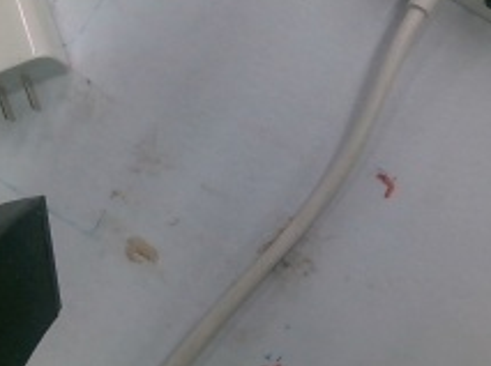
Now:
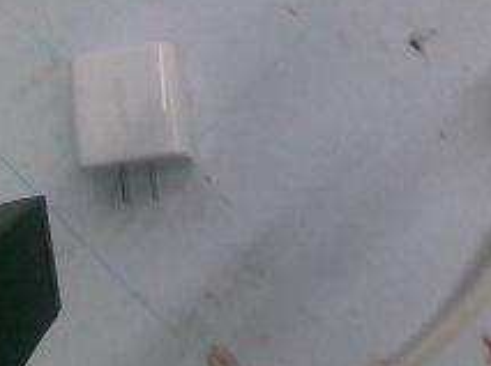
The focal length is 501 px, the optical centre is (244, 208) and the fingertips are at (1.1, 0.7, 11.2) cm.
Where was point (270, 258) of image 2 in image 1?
[165, 146]
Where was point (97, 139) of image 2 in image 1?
out of view
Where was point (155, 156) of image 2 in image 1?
[18, 64]
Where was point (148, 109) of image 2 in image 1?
[3, 18]
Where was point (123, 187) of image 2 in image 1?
[3, 106]
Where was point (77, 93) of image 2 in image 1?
out of view
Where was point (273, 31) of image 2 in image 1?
out of view
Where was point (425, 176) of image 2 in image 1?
[295, 31]
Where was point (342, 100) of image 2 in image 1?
out of view
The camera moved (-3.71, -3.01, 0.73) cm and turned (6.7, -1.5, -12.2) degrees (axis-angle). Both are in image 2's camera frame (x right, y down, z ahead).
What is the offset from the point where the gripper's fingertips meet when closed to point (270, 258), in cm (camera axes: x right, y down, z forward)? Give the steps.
Same point in image 1: (165, 146)
Lens distortion: small
With the camera's turn undone = (165, 146) rotated by (-6.7, 1.5, 12.2) degrees = (187, 191)
Parallax in x = 187 − 270 = -83 px
Pixels from centre = 187 − 244 = -57 px
Depth = (focal length × move right − pixels from centre × move ahead) / parallax = (501 × (-3.71) − (-57) × 0.73) / (-83) = (-1858.71 − (-41.61)) / (-83) = -1817.1 / (-83) = 21.9 cm
Right of the camera = (x − centre x) × depth / focal length = (270 − 244) × 21.9 / 501 = 1.1 cm
Down from the camera = (y − centre y) × depth / focal length = (258 − 208) × 21.9 / 501 = 2.2 cm
From the fingertips = (right, down, depth) − fingertips = (1.1, 2.2, 21.9) − (1.1, 0.7, 11.2) = (0.0, 1.5, 10.7) cm
Between the fingers? no
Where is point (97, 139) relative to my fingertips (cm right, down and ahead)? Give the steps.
Same point in image 1: out of view, so can't triangulate
Estimated depth ≈ 20.1 cm
Right of the camera = (x − centre x) × depth / focal length = (97 − 244) × 20.1 / 501 = -5.9 cm
Down from the camera = (y − centre y) × depth / focal length = (139 − 208) × 20.1 / 501 = -2.8 cm
From the fingertips = (right, down, depth) − fingertips = (-5.9, -2.8, 20.1) − (1.1, 0.7, 11.2) = (-7.0, -3.5, 8.9) cm
Between the fingers? no
